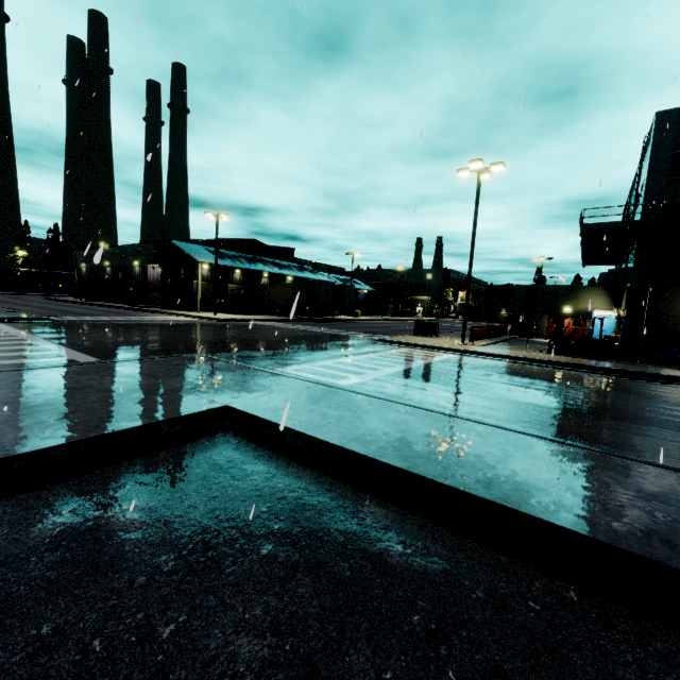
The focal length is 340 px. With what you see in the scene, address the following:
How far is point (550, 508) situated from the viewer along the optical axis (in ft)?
11.4

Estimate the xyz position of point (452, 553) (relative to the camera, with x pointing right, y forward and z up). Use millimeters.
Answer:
(1120, 3396, -2128)

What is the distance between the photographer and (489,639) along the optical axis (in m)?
2.52

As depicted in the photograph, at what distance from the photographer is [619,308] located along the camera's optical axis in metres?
28.6

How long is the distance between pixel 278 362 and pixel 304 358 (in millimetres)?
1469

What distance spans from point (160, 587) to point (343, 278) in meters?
74.0

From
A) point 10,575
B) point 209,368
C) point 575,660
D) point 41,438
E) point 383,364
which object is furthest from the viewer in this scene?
point 383,364

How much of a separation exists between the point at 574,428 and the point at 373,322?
39.5 meters

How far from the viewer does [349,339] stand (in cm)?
2158

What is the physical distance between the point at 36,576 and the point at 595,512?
5139 millimetres

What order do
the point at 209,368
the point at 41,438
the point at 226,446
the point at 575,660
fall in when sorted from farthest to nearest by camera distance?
the point at 209,368
the point at 226,446
the point at 41,438
the point at 575,660

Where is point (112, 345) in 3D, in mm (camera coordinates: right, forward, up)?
(-8918, 13305, -229)

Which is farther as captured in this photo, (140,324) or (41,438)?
(140,324)

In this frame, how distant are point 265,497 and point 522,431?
4.21m

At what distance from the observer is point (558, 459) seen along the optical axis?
184 inches

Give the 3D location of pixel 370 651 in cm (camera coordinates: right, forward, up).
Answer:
(21, 237, -218)

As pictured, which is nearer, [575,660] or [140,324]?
[575,660]

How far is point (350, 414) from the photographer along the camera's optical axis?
6.00m

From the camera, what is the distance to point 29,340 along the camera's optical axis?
13297 millimetres

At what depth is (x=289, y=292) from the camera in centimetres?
3944

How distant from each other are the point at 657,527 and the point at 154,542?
4830 mm

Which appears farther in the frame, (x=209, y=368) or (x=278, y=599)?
(x=209, y=368)

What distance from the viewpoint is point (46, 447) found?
4.07 m
